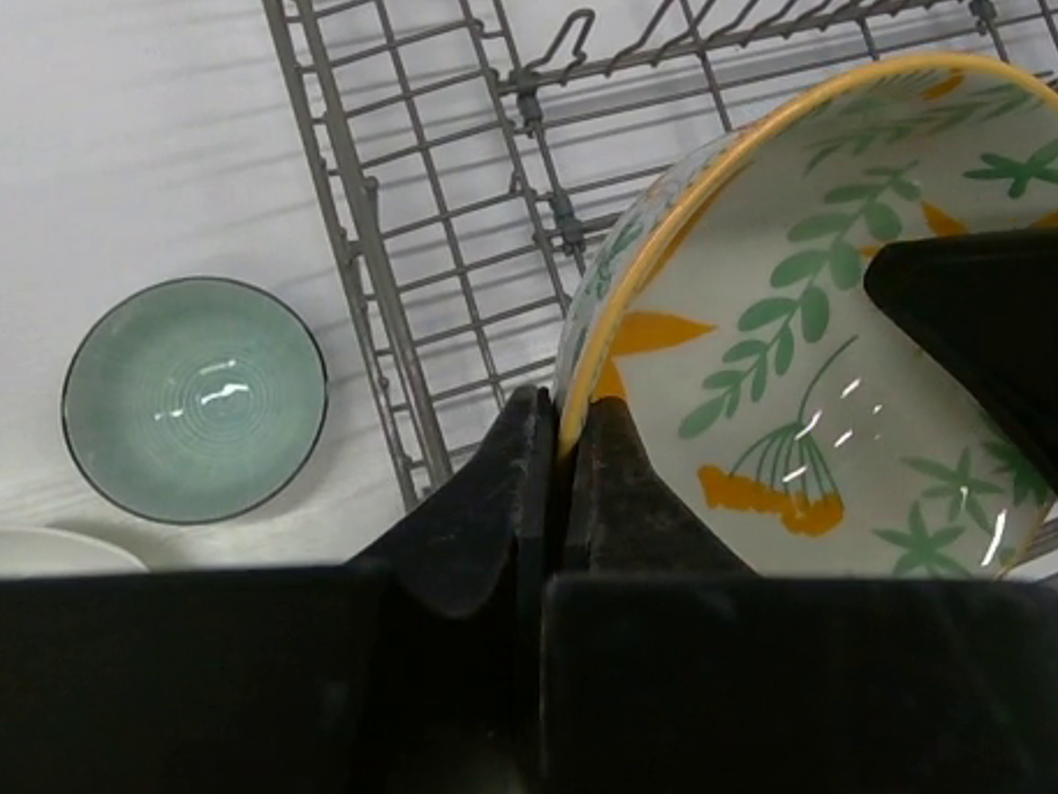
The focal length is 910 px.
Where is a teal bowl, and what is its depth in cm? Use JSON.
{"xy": [195, 390], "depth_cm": 43.6}
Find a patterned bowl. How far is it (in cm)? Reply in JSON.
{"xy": [823, 445], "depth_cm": 19.9}
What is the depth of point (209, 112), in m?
0.490
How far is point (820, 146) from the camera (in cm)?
16.5
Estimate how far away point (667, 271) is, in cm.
17.5
